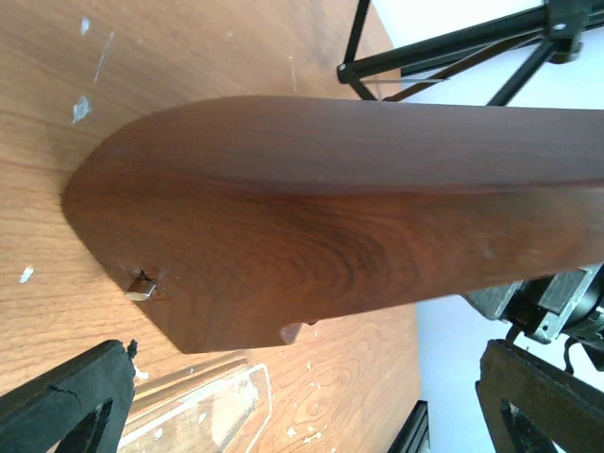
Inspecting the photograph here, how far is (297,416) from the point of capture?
0.296 meters

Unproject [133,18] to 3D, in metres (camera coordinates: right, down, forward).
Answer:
(-0.083, -0.105, 0.183)

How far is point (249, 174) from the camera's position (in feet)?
0.384

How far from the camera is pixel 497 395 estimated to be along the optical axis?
0.277ft

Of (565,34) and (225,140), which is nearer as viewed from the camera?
(225,140)

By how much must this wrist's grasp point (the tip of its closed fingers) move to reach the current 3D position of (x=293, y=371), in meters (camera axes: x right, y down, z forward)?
(-0.006, 0.080, 0.200)

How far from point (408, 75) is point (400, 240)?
764 millimetres

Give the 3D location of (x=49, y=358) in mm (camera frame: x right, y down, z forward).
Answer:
(-94, 49, 137)

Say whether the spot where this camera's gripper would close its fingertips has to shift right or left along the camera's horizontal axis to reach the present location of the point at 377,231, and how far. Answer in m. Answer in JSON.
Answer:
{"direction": "right", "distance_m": 0.022}

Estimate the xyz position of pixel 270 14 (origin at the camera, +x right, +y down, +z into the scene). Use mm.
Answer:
(-24, -178, 306)

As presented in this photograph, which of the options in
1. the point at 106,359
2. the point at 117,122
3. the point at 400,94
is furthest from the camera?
the point at 400,94

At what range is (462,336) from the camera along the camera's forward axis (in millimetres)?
727

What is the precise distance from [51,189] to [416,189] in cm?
13.5

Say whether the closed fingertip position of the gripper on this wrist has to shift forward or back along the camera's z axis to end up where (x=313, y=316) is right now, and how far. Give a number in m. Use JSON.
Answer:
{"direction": "forward", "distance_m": 0.047}

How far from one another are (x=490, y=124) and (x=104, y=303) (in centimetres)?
16.6

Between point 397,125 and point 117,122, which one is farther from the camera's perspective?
point 117,122

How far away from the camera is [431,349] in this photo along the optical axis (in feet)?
2.458

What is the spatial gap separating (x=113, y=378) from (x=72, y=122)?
0.114m

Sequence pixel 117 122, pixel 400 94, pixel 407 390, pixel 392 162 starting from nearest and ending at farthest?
pixel 392 162, pixel 117 122, pixel 400 94, pixel 407 390

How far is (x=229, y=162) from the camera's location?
0.404ft

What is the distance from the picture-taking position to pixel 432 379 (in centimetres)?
74.5

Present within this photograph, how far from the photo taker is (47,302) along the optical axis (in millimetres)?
138

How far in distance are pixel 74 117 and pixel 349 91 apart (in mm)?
384

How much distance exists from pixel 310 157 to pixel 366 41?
52.6 centimetres

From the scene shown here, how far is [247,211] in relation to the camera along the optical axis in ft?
0.384

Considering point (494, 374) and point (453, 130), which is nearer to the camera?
point (494, 374)

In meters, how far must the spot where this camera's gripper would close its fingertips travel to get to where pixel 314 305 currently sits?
0.044
